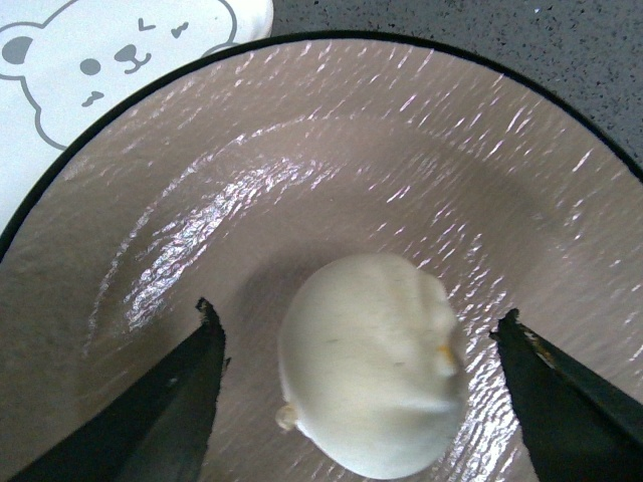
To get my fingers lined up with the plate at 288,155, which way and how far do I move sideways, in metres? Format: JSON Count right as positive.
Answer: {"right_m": -0.020}
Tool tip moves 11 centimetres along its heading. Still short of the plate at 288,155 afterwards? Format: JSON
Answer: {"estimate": false}
